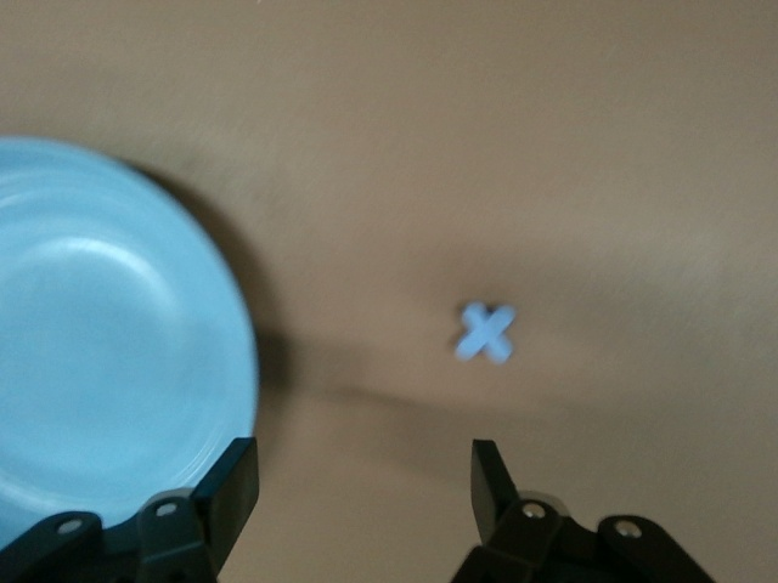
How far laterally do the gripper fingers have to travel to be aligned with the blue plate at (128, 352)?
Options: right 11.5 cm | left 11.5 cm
left 11.5 cm

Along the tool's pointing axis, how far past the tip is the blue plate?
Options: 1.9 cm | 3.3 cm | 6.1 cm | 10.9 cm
6.1 cm

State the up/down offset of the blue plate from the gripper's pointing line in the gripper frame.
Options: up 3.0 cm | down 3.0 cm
up 3.0 cm

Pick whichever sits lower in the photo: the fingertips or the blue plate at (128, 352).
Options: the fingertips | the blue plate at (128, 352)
the fingertips

